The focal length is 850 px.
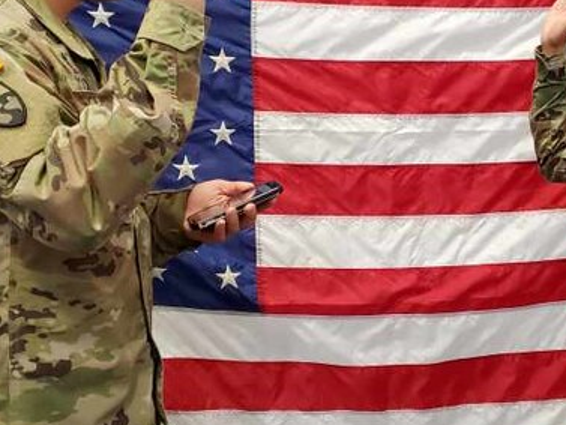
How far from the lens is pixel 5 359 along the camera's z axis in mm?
1309

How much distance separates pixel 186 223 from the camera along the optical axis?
160 cm

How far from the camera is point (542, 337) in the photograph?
2211 mm

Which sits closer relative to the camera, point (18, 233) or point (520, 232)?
point (18, 233)

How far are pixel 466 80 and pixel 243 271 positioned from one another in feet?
2.46

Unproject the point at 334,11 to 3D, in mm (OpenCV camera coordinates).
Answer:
(130, -506, 2129)

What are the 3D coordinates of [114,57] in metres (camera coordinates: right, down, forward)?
(-0.41, -0.38, 2.14)

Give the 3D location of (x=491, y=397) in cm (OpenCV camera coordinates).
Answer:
(55, 49, 223)

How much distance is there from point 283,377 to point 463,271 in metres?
0.54

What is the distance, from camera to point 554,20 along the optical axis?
5.83ft

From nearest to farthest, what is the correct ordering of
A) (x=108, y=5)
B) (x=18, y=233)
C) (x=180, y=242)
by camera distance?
(x=18, y=233) < (x=180, y=242) < (x=108, y=5)

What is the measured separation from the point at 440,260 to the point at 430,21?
2.02 ft

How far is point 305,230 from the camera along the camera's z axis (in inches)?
85.6

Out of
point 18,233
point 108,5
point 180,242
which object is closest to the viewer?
point 18,233

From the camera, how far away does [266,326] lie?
2191 millimetres

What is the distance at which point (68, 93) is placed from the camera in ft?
4.20

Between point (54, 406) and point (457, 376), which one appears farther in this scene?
point (457, 376)

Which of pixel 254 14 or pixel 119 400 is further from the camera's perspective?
pixel 254 14

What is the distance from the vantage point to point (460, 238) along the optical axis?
2.19 meters

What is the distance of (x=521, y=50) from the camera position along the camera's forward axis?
7.11ft

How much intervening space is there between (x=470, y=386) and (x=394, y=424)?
8.8 inches

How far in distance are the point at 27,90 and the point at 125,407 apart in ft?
1.76

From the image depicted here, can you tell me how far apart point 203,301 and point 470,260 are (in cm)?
69
